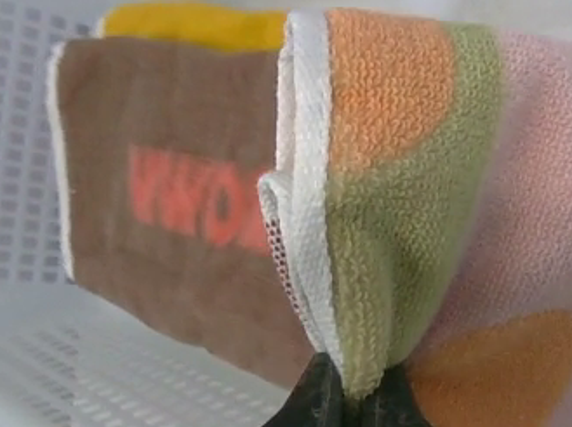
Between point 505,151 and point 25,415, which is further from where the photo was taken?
point 25,415

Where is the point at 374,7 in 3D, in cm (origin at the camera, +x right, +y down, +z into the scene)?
(4.1, -9.3, 31.9)

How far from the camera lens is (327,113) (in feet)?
0.376

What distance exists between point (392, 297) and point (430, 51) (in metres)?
0.044

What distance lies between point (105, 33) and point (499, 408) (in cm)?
34.8

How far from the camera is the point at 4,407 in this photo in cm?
34.2

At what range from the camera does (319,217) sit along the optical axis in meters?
0.113

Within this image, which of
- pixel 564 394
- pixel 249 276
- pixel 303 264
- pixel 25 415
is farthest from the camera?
pixel 25 415

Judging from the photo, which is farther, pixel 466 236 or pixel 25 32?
pixel 25 32

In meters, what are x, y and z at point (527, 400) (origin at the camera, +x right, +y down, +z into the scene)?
(0.053, 0.041, 0.142)

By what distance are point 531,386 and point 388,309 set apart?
4.8 cm

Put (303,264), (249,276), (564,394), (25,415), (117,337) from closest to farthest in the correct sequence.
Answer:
(303,264) → (564,394) → (249,276) → (25,415) → (117,337)

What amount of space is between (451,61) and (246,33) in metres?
0.239

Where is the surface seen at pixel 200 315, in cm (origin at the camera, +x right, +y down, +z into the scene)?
(-3.8, 4.7, 31.8)

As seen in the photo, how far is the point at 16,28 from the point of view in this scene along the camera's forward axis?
1.452ft

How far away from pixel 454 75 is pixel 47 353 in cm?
34.2

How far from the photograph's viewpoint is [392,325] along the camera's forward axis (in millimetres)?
120

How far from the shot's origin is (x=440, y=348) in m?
0.134

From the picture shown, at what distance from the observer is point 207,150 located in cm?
32.2

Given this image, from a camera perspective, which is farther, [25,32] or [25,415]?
[25,32]

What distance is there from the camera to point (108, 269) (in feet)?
1.272

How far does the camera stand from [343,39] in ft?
0.395
